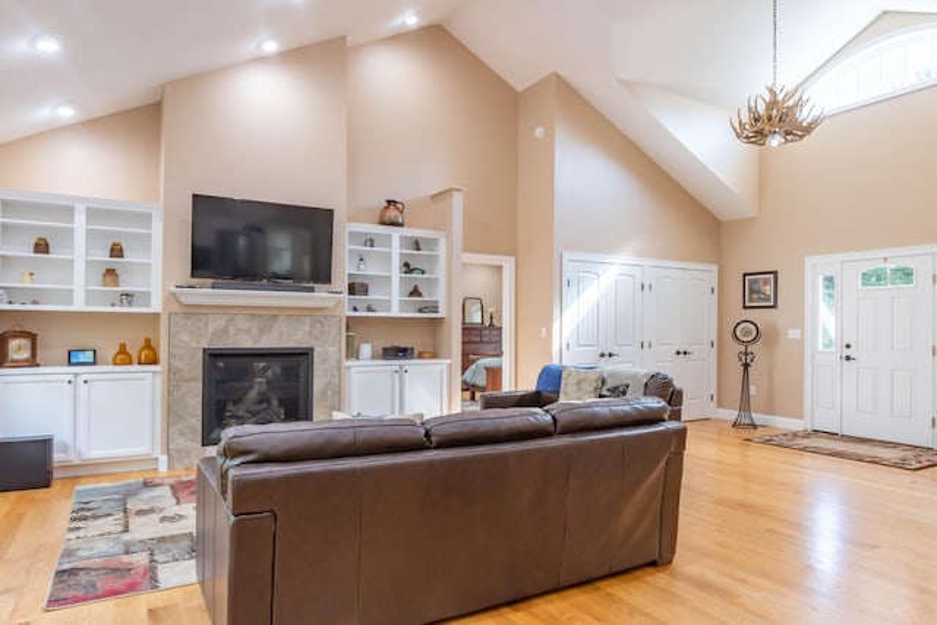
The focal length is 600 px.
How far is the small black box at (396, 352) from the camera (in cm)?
653.3
